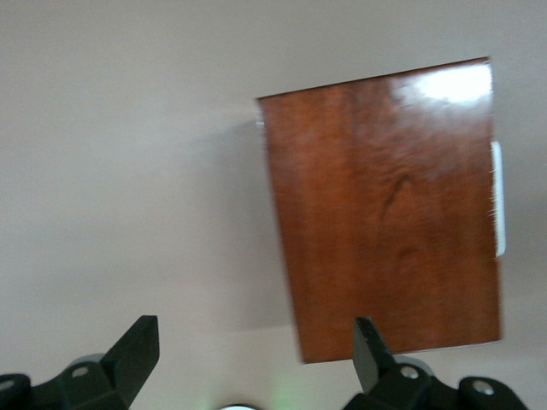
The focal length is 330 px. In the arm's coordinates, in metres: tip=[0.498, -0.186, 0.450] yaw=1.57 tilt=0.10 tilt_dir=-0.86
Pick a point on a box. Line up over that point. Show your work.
Box: pixel (385, 214)
Where the gripper would land: (283, 228)
Error right in the picture ≈ 0.121 m
Error up in the picture ≈ 0.017 m
Picture right, in the arm's axes = (cos(yaw), sin(yaw)) = (cos(1.57), sin(1.57)) = (0.001, 1.000)
Picture up, in the arm's axes = (-sin(yaw), cos(yaw)) = (-1.000, 0.001)
Move = error right × picture right + error up × picture up = 0.121 × (0.001, 1.000) + 0.017 × (-1.000, 0.001) = (-0.017, 0.121) m
New position = tip + move = (0.498, -0.186) + (-0.017, 0.121) = (0.481, -0.065) m
Distance to move = √((-0.017)² + 0.121²) = 0.122 m
Lined up already (within 0.02 m)? 0.122 ≥ 0.02, so no
